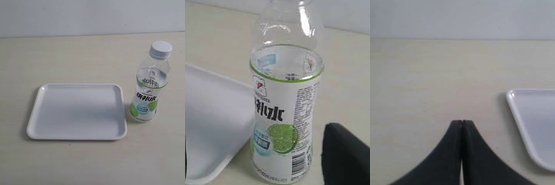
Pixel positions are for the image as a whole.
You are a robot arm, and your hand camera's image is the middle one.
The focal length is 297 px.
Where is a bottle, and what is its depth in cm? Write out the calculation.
Pixel: (285, 92)
Edge pixels: (251, 74), (322, 73)
Span in pixels = √((322 - 251)² + (74 - 73)²) = 71 px
Actual span ≈ 6.3 cm
Distance from the camera = focal length × actual span / span in pixels = 297 × 6.3 / 71 = 26.4 cm
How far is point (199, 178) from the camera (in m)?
0.336
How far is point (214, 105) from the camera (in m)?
0.443
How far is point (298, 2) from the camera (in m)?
0.238
